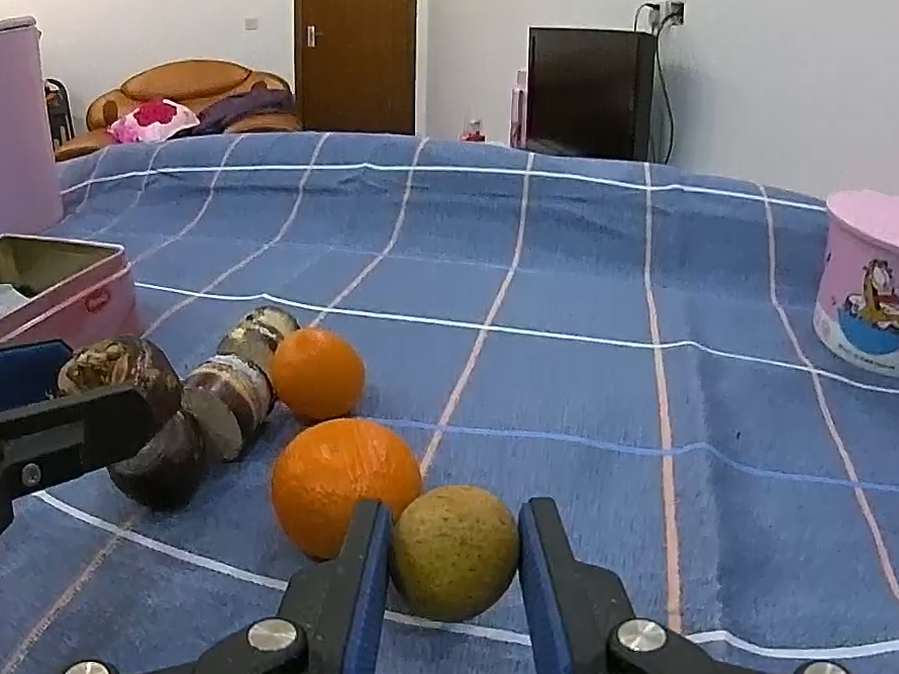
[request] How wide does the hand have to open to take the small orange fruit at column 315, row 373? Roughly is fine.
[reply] 4 cm.
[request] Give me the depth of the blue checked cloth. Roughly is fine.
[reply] 18 cm.
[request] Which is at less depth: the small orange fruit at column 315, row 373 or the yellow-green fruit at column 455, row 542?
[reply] The yellow-green fruit.
